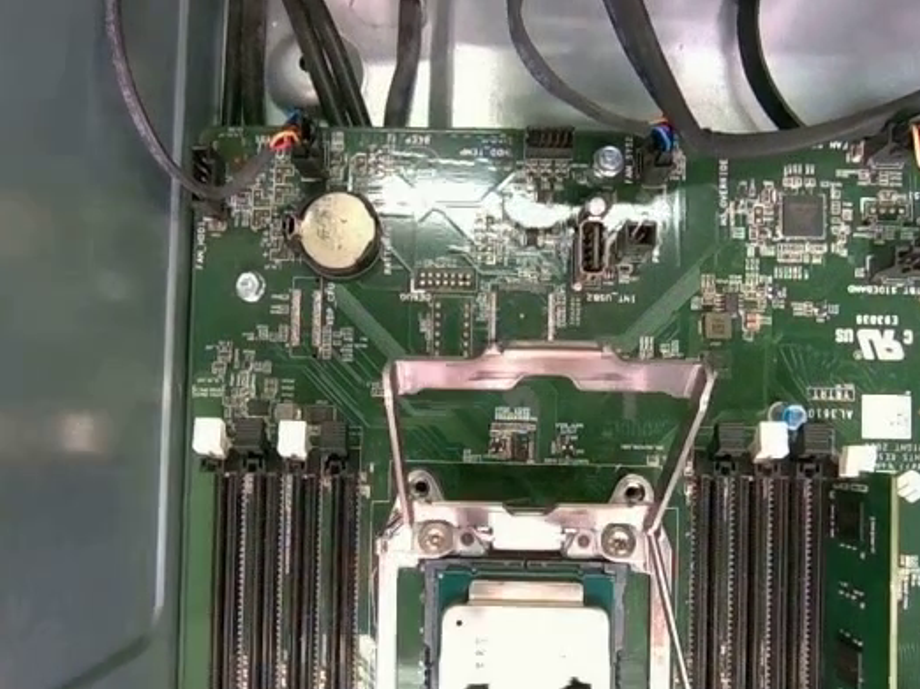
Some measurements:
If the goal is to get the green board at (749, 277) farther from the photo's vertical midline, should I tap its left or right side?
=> left
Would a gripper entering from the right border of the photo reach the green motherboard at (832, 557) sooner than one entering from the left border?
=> yes
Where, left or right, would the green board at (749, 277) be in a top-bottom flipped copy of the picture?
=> right
